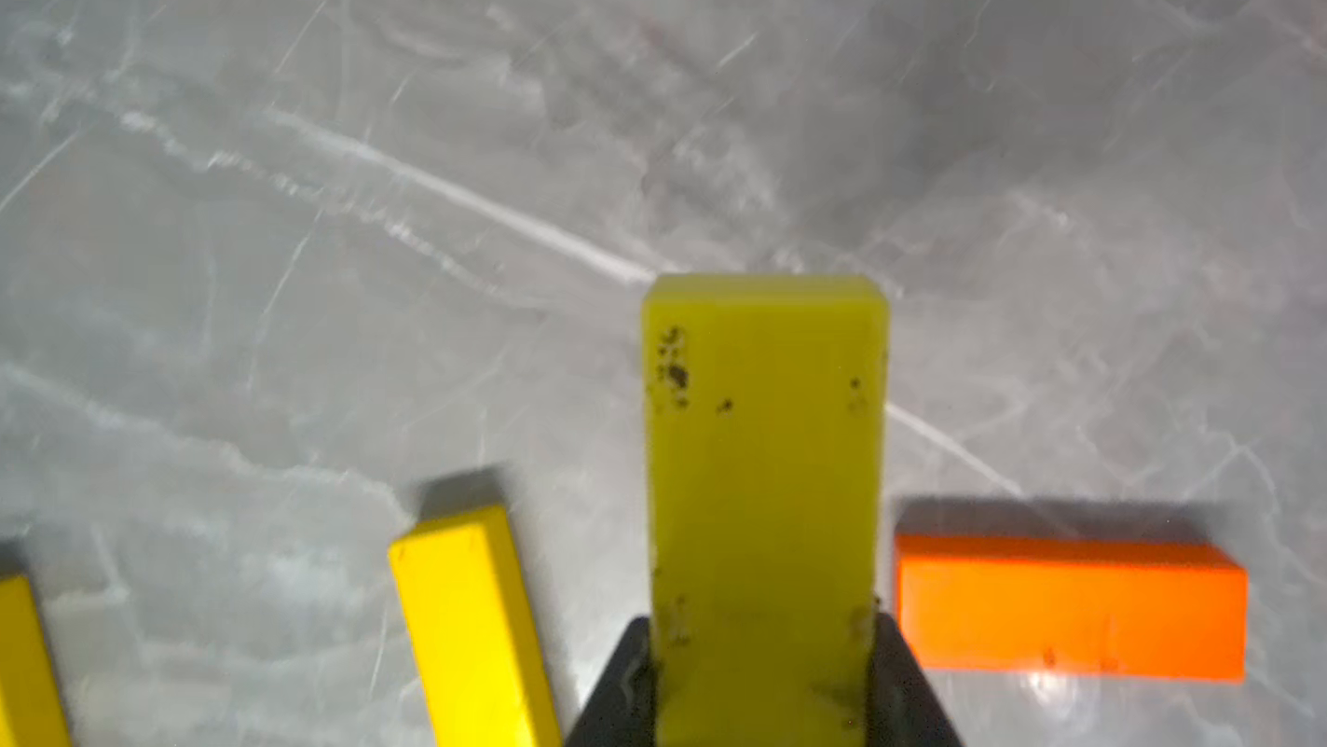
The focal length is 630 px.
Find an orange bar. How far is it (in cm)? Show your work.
Pixel: (1004, 603)
Edges: (897, 598), (1245, 614)
Size in pixels = sqrt((1245 - 897)**2 + (614 - 598)**2) = 348 px
Actual size ~ 8.8 cm
Distance from the camera = focal length * actual size / size in pixels = 630 * 8.8 / 348 = 15.9 cm
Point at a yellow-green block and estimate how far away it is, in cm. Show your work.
Pixel: (767, 351)
Edges: (652, 571), (872, 571)
Size in pixels = 872 - 652 = 220 px
Actual size ~ 2.6 cm
Distance from the camera = focal length * actual size / size in pixels = 630 * 2.6 / 220 = 7.4 cm
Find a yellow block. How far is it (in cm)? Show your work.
Pixel: (457, 569)
Edges: (427, 699), (543, 670)
Size in pixels = sqrt((543 - 427)**2 + (699 - 670)**2) = 120 px
Actual size ~ 3.4 cm
Distance from the camera = focal length * actual size / size in pixels = 630 * 3.4 / 120 = 17.9 cm
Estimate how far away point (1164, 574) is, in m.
0.165
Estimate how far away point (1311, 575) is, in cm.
17.5
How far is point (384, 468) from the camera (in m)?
0.196
